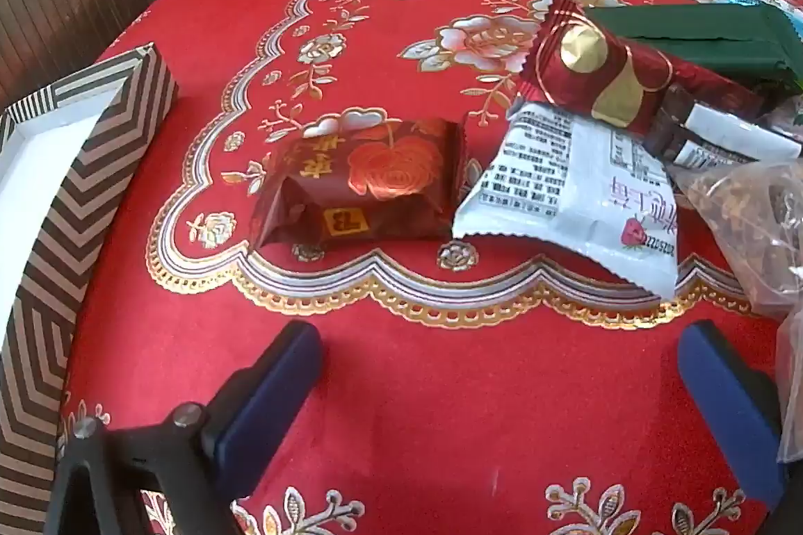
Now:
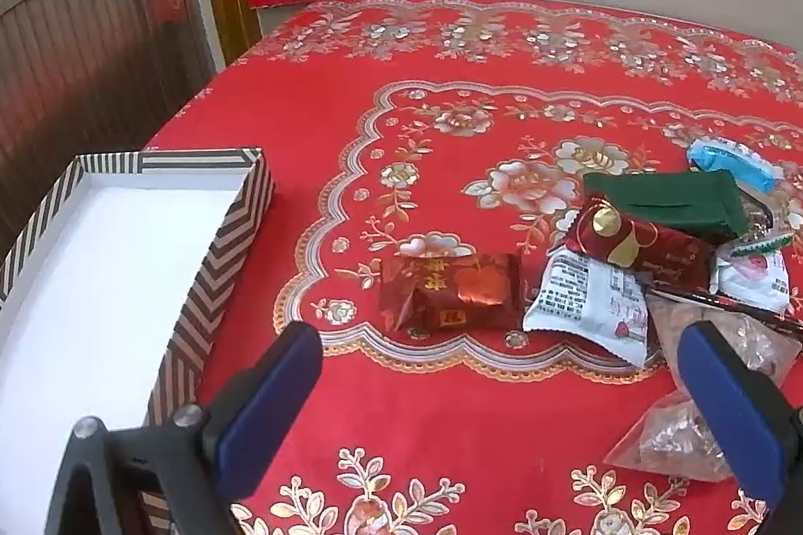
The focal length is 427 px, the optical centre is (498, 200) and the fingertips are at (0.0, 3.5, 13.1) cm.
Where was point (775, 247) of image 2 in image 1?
out of view
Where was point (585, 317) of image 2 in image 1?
[564, 210]
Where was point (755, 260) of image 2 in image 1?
out of view
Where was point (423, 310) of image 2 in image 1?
[301, 212]
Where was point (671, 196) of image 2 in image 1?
[697, 28]
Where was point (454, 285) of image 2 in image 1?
[346, 168]
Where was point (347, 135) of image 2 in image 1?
[273, 20]
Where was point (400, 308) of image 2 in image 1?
[268, 210]
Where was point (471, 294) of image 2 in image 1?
[369, 180]
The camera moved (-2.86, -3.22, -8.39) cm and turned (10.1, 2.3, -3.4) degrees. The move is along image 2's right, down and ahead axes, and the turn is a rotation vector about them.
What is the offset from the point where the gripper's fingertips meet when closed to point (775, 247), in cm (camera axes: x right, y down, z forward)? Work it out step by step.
Same point in image 1: out of view, so can't triangulate
Depth by eye ≈ 23.3 cm
Right of the camera ≈ 17.9 cm
Down from the camera ≈ 3.0 cm
Offset = (right, down, depth) − fingertips = (17.9, 3.0, 23.3) − (0.0, 3.5, 13.1) = (17.9, -0.5, 10.2) cm
If I closed now, would that point be between the fingertips? no
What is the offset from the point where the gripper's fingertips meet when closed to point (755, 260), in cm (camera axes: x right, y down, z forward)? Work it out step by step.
Same point in image 1: out of view, so can't triangulate
Depth by eye ≈ 23.0 cm
Right of the camera ≈ 16.0 cm
Down from the camera ≈ 3.7 cm
Offset = (right, down, depth) − fingertips = (16.0, 3.7, 23.0) − (0.0, 3.5, 13.1) = (16.0, 0.2, 9.9) cm
If I closed now, would that point be between the fingertips? no
